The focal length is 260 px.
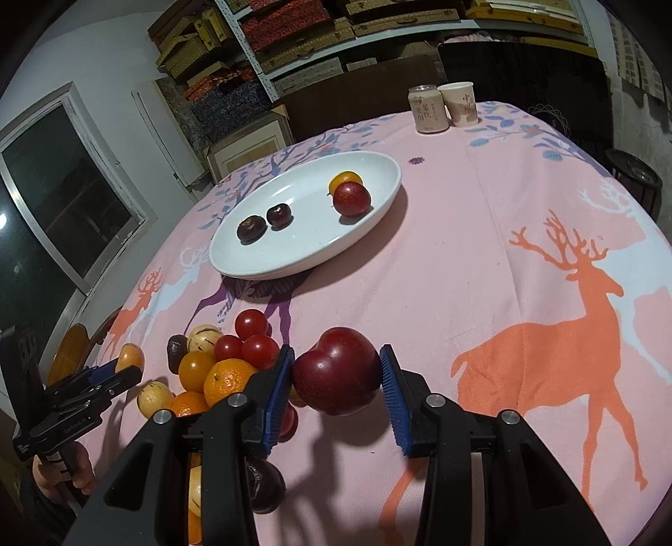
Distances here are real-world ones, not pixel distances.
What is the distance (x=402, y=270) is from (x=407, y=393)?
144 millimetres

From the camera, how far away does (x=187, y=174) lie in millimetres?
1368

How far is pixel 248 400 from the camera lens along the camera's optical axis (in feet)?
0.240

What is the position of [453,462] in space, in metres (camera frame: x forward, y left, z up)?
(0.049, -0.029, -0.044)

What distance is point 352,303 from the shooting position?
0.210 m

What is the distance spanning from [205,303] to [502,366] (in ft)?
1.017

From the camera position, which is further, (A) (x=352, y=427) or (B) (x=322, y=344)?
(A) (x=352, y=427)

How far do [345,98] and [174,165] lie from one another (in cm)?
111.5

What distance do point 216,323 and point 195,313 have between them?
50 mm

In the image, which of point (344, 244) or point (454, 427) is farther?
point (344, 244)

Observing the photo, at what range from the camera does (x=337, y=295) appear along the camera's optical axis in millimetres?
222

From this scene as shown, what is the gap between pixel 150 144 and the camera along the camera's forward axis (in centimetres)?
108.0

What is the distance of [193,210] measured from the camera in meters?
0.599

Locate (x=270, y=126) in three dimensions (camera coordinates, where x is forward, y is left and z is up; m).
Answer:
(1.219, 0.377, 0.898)

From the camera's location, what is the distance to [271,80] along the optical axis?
42.62 inches

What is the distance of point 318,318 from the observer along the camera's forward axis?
21.2 cm
